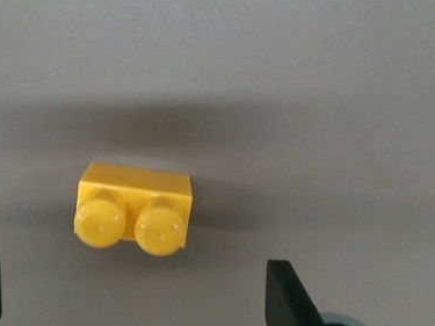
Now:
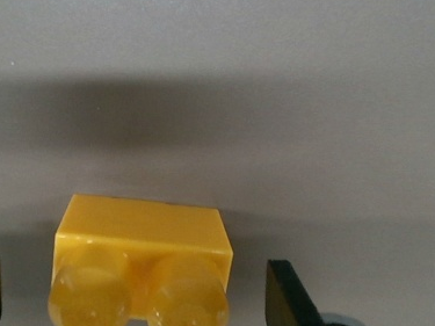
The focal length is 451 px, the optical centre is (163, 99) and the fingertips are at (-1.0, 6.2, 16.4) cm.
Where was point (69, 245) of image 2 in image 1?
[87, 188]
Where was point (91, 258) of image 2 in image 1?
[100, 196]
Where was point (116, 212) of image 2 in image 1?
[118, 173]
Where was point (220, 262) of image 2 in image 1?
[185, 203]
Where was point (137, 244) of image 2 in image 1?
[130, 190]
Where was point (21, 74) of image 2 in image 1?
[57, 81]
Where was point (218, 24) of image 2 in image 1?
[189, 49]
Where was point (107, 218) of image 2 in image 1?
[112, 176]
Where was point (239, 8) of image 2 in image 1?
[203, 38]
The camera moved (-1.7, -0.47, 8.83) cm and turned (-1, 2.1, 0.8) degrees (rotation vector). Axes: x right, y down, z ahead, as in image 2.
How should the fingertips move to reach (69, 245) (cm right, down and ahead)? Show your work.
Match in image 1: (87, 188)
Lens distortion: small
Without the rotation = (87, 188) rotated by (1, -2.1, -0.8) degrees = (71, 182)
Shift in y = 182 - 245 = -63 px
Pixels from centre = 182 - 99 = 83 px
Depth = (focal length × move down - pixels from centre × move ahead) / shift = (451 × (-0.47) - 83 × 8.83) / (-63) = (-211.97 - 732.89) / (-63) = -944.86 / (-63) = 15.0 cm
Right of the camera = (x - centre x) × depth / focal length = (69 - 163) × 15.0 / 451 = -3.1 cm
Down from the camera = (y - centre y) × depth / focal length = (245 - 99) × 15.0 / 451 = 4.9 cm
Offset = (right, down, depth) - fingertips = (-3.1, 4.9, 15.0) - (-1.0, 6.2, 16.4) = (-2.1, -1.3, -1.4) cm
Between the fingers? maybe
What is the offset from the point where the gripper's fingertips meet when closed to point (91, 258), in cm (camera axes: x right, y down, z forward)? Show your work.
Match in image 1: (100, 196)
Lens distortion: small
Without the rotation = (100, 196) rotated by (1, -2.1, -0.8) degrees = (85, 189)
Shift in y = 189 - 258 = -69 px
Pixels from centre = 189 - 99 = 90 px
Depth = (focal length × move down - pixels from centre × move ahead) / shift = (451 × (-0.47) - 90 × 8.83) / (-69) = (-211.97 - 794.7) / (-69) = -1006.67 / (-69) = 14.6 cm
Right of the camera = (x - centre x) × depth / focal length = (91 - 163) × 14.6 / 451 = -2.3 cm
Down from the camera = (y - centre y) × depth / focal length = (258 - 99) × 14.6 / 451 = 5.1 cm
Offset = (right, down, depth) - fingertips = (-2.3, 5.1, 14.6) - (-1.0, 6.2, 16.4) = (-1.3, -1.1, -1.8) cm
Between the fingers? maybe
